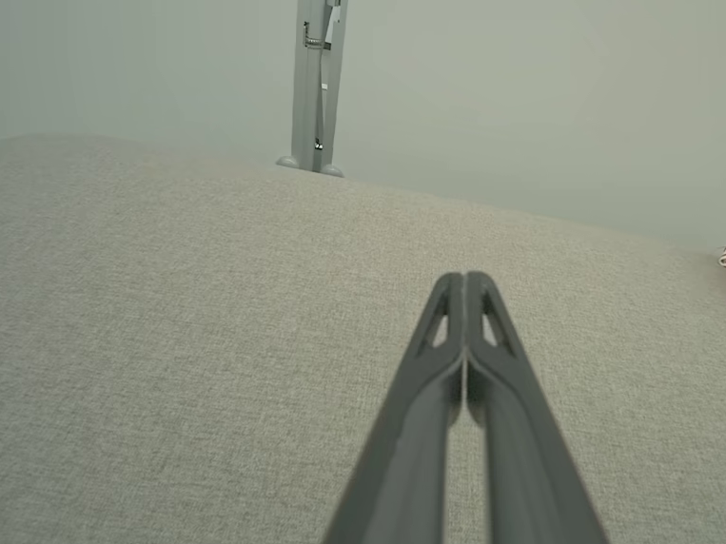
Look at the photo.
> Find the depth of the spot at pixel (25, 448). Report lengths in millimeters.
The spot at pixel (25, 448) sits about 206 mm away.
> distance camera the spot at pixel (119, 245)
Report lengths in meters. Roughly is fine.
0.32 m.
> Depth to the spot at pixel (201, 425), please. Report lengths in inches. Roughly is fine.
It's 9 in away.
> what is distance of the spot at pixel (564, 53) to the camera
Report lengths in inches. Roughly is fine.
About 23 in from the camera.
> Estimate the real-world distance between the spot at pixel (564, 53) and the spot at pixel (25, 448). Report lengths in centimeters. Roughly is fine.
Straight line: 66 cm.
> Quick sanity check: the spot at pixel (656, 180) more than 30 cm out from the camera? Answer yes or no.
Yes
